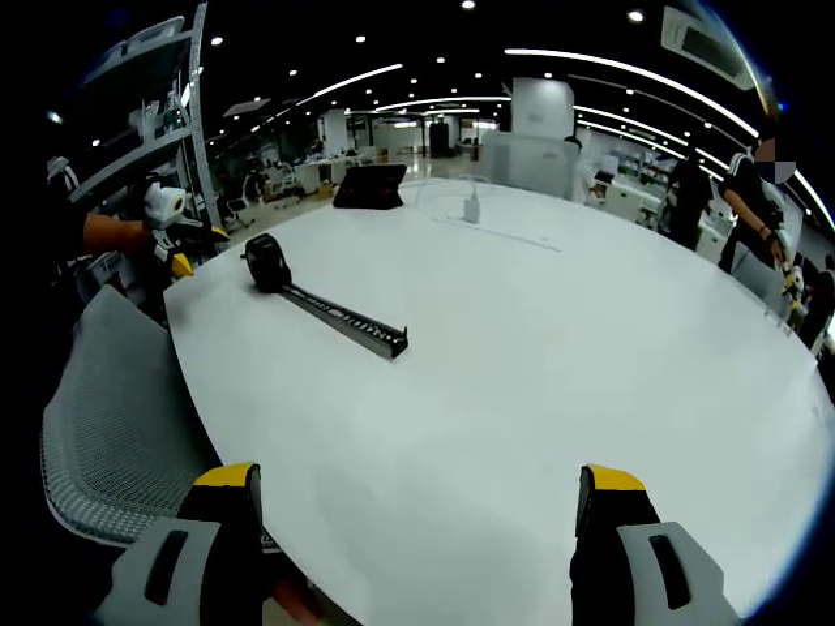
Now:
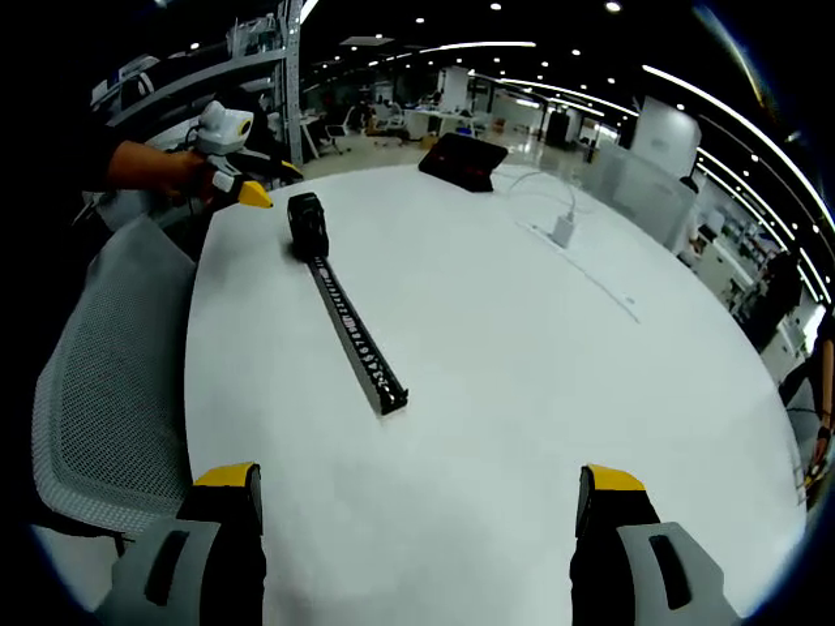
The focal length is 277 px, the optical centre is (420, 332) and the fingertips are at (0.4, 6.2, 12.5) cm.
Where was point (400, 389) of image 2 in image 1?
[399, 332]
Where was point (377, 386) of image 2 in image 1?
[381, 338]
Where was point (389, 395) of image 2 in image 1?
[392, 340]
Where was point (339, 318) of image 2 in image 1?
[326, 313]
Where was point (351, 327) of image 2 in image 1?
[339, 315]
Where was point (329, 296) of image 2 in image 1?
[308, 304]
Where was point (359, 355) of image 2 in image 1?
[355, 328]
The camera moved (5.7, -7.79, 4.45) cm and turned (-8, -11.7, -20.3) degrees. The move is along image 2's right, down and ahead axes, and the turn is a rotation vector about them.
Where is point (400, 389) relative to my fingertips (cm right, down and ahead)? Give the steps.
In image 1: (399, 332)
Lens distortion: small
Without the rotation = (399, 332) rotated by (8, 11.7, 20.3) degrees = (463, 296)
Parallax in y = 296 − 389 = -93 px
Pixels from centre = 296 − 332 = -36 px
Depth = (focal length × move down − pixels from centre × move ahead) ÷ parallax = (277 × (-7.79) − (-36) × 4.45) ÷ (-93) = (-2157.83 − (-160.2)) ÷ (-93) = -1997.63 ÷ (-93) = 21.5 cm
Right of the camera = (x − centre x) × depth ÷ focal length = (400 − 420) × 21.5 ÷ 277 = -1.6 cm
Down from the camera = (y − centre y) × depth ÷ focal length = (389 − 332) × 21.5 ÷ 277 = 4.4 cm
From the fingertips = (right, down, depth) − fingertips = (-1.6, 4.4, 21.5) − (0.4, 6.2, 12.5) = (-2.0, -1.8, 9.0) cm
Between the fingers? no
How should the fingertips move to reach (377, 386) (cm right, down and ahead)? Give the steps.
In image 1: (381, 338)
Lens distortion: small
Without the rotation = (381, 338) rotated by (8, 11.7, 20.3) degrees = (444, 296)
Parallax in y = 296 − 386 = -90 px
Pixels from centre = 296 − 332 = -36 px
Depth = (focal length × move down − pixels from centre × move ahead) ÷ parallax = (277 × (-7.79) − (-36) × 4.45) ÷ (-90) = (-2157.83 − (-160.2)) ÷ (-90) = -1997.63 ÷ (-90) = 22.2 cm
Right of the camera ≈ -3.5 cm
Down from the camera ≈ 4.5 cm
From the fingertips = (right, down, depth) − fingertips = (-3.5, 4.5, 22.2) − (0.4, 6.2, 12.5) = (-3.9, -1.7, 9.7) cm
Between the fingers? no
